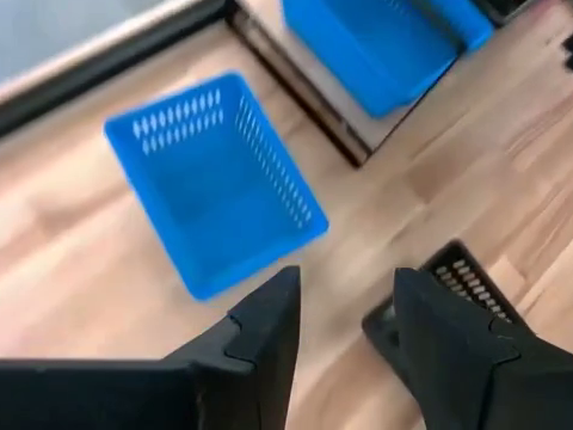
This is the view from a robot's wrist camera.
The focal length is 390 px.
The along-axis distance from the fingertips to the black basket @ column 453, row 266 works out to 21 cm.
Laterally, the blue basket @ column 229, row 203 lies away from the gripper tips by 9 cm left.
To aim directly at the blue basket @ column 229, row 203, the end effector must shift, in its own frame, down.
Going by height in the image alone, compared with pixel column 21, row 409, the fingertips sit higher.
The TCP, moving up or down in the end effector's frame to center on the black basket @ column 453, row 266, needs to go 10 cm down.
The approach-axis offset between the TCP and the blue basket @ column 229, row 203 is 23 cm.
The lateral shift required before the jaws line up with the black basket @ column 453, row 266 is 11 cm right.
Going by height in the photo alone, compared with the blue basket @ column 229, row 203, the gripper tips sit lower.
